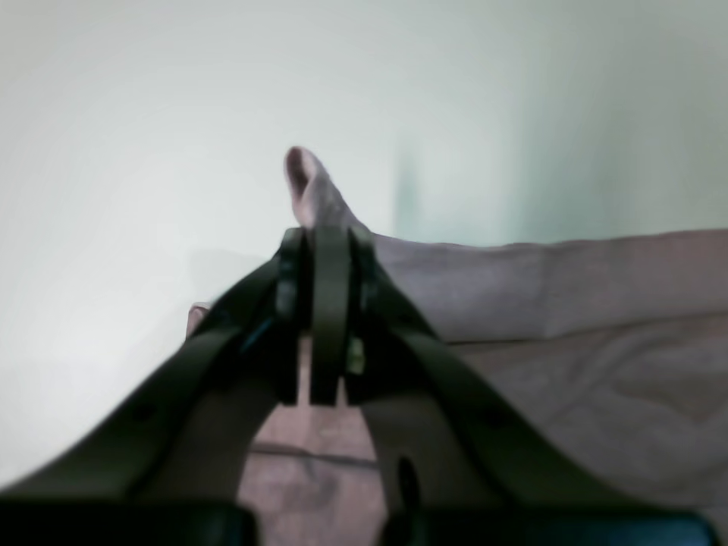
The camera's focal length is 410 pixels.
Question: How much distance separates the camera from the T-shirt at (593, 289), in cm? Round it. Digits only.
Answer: 23

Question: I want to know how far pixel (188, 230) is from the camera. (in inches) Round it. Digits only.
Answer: 8

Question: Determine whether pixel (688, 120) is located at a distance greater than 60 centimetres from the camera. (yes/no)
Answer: No.

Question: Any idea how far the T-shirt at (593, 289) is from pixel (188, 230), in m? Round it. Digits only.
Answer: 0.22

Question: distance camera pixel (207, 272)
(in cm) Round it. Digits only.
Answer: 21

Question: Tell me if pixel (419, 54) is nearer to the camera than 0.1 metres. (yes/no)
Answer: No.

